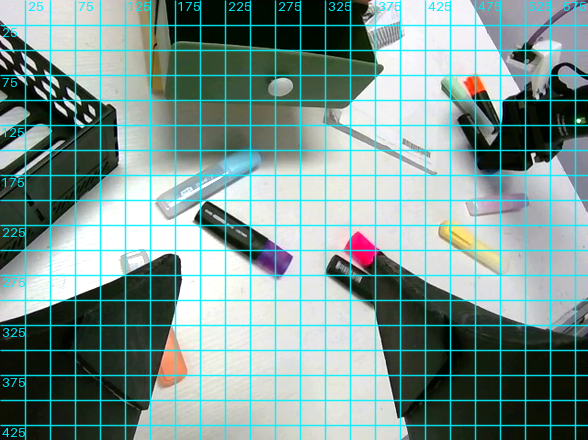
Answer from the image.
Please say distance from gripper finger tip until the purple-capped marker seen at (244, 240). Approx. 21.0 cm
